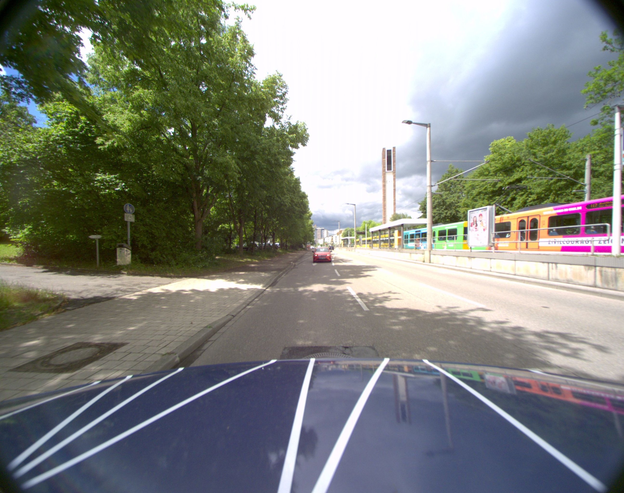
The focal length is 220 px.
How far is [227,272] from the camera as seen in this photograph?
511 inches

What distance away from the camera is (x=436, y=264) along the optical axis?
554 inches

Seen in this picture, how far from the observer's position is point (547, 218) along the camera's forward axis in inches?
496

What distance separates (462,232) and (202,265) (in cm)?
2136

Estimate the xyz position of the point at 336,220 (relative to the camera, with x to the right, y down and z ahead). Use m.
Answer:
(7.85, -9.53, 72.32)

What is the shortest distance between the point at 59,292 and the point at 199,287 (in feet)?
11.7

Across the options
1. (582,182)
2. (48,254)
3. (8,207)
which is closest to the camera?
(8,207)

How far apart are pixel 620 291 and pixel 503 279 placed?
9.47 feet

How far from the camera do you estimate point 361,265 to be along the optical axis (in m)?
16.5

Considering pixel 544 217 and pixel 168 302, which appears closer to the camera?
pixel 168 302

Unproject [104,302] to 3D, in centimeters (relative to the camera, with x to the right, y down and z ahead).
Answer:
(-552, 141, 579)

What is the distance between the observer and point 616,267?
560 cm

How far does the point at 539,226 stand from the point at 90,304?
2062cm

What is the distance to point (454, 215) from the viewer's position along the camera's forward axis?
32236 mm

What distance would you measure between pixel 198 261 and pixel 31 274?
5817 mm

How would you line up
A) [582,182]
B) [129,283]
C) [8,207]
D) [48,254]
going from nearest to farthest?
[129,283] < [8,207] < [48,254] < [582,182]

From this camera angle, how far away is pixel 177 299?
21.5ft

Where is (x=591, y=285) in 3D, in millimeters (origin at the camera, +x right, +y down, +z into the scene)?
(7780, 1033, 6130)

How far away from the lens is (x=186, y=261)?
11.6 meters

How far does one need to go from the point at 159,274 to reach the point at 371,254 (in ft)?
81.7

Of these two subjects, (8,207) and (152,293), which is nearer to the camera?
(152,293)

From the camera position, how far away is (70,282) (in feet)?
23.7

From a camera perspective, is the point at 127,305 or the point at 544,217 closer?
the point at 127,305
